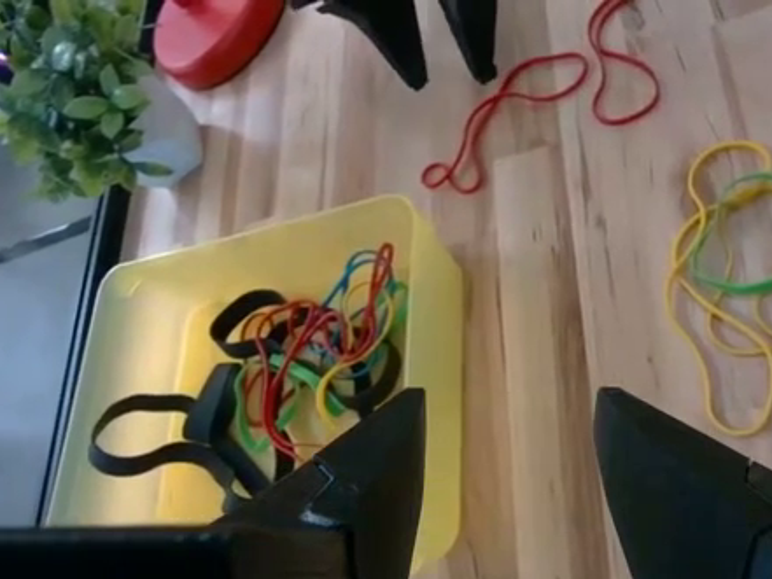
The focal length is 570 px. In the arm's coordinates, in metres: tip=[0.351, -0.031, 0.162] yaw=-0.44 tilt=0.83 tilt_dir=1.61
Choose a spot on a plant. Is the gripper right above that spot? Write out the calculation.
Plant: at (70, 104)
Where the gripper would land: (668, 483)
Gap right in the image ≈ -0.336 m
Gap up in the image ≈ 0.253 m
Image right, in the arm's axes = (cos(yaw), sin(yaw)) = (cos(-0.44), sin(-0.44)) = (0.905, -0.426)
Image up, in the arm's axes = (-sin(yaw), cos(yaw)) = (0.426, 0.905)
Move = gap right × image right + gap up × image up = -0.336 × (0.905, -0.426) + 0.253 × (0.426, 0.905) = (-0.196, 0.372) m
New position = tip + move = (0.351, -0.031) + (-0.196, 0.372) = (0.155, 0.341) m
Length of the move = √((-0.196)² + 0.372²) = 0.420 m
Lined up (within 0.02 m)? 0.420 ≥ 0.02, so no
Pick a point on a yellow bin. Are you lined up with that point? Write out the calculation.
Yellow bin: at (153, 355)
Where the gripper would land: (668, 483)
Gap right in the image ≈ -0.346 m
Gap up in the image ≈ 0.103 m
Image right, in the arm's axes = (cos(yaw), sin(yaw)) = (cos(-0.44), sin(-0.44)) = (0.905, -0.426)
Image up, in the arm's axes = (-sin(yaw), cos(yaw)) = (0.426, 0.905)
Move = gap right × image right + gap up × image up = -0.346 × (0.905, -0.426) + 0.103 × (0.426, 0.905) = (-0.269, 0.241) m
New position = tip + move = (0.351, -0.031) + (-0.269, 0.241) = (0.082, 0.210) m
Length of the move = √((-0.269)² + 0.241²) = 0.361 m
Lined up (within 0.02 m)? 0.361 ≥ 0.02, so no
